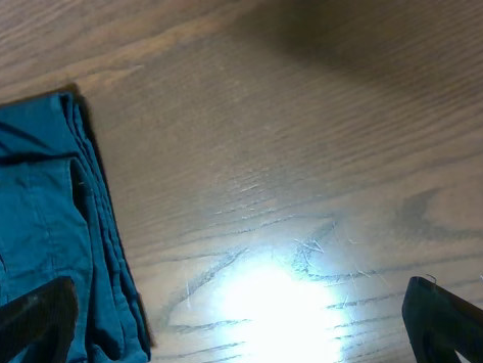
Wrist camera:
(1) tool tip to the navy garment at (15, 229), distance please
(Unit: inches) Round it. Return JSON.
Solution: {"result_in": 13}
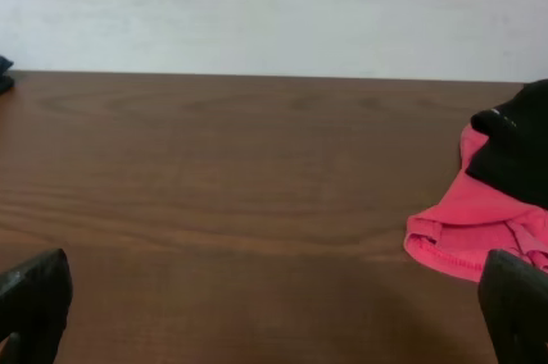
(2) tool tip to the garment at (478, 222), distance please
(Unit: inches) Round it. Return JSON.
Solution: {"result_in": 11}
